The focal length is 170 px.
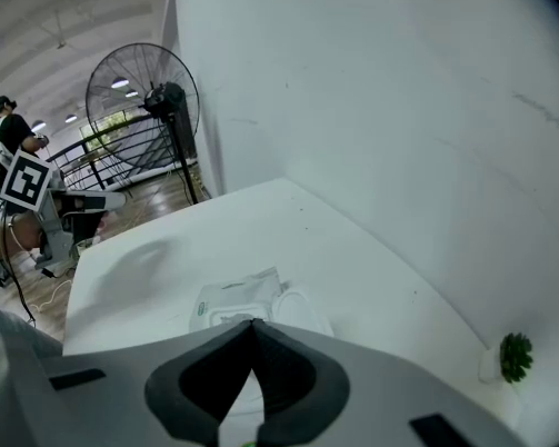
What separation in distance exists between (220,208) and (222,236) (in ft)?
0.320

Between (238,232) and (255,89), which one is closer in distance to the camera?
(238,232)

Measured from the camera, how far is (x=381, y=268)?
26.3 cm

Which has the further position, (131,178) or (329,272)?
(131,178)

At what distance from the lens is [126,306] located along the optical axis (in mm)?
175

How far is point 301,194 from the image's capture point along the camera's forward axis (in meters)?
0.433

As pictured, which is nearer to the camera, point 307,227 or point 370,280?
point 370,280

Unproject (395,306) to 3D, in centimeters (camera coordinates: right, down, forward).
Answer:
(17.3, 11.6, 21.0)

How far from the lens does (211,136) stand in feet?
3.375

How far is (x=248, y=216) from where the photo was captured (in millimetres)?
354

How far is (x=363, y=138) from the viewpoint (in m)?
0.277

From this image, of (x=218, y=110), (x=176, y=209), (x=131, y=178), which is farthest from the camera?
(x=131, y=178)

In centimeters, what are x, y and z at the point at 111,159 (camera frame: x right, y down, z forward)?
(-243.6, -103.0, 171.9)

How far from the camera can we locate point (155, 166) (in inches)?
96.44

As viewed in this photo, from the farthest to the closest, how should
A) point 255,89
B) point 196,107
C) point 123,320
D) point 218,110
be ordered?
point 196,107 → point 218,110 → point 255,89 → point 123,320

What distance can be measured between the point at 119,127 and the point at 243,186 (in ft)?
8.455

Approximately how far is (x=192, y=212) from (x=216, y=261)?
16.7 centimetres

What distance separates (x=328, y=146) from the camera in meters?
0.347

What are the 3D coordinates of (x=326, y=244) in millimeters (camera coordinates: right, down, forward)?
(85, 36, 301)

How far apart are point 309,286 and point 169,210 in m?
1.988

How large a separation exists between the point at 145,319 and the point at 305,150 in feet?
1.540

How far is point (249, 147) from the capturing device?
0.644 m

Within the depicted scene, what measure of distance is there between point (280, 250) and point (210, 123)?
107.8 centimetres
